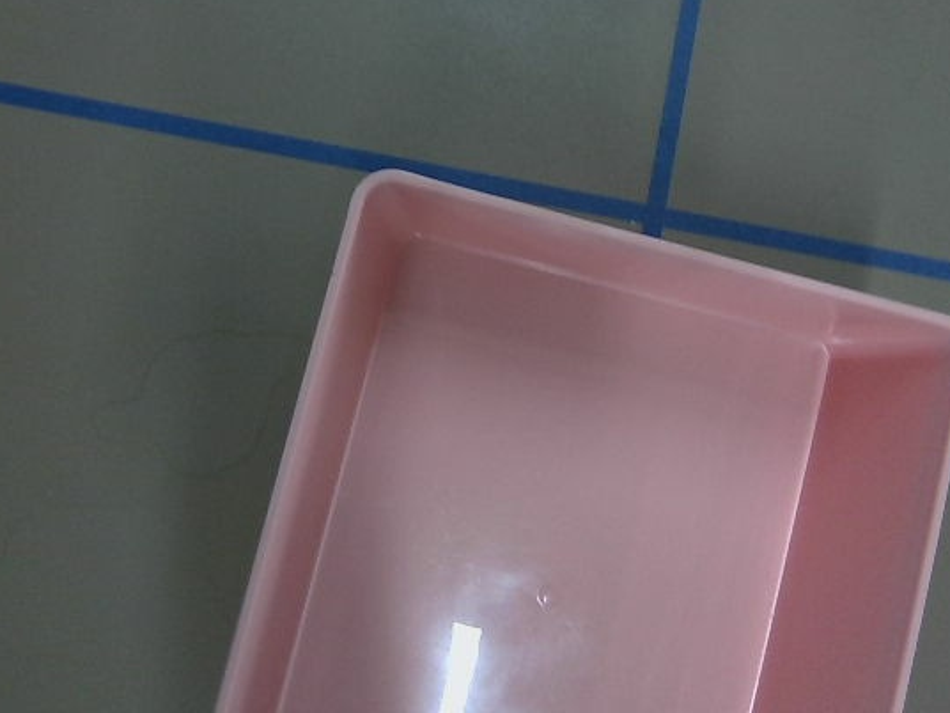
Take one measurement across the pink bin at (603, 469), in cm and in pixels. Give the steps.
Physical size ≈ 24.6 cm
Opposite edges: (289, 436), (922, 601)
Size in pixels = √((922 − 289)² + (601 − 436)²) = 654 px
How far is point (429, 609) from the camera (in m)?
0.39
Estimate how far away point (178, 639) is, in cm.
38.7
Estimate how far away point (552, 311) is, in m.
0.41
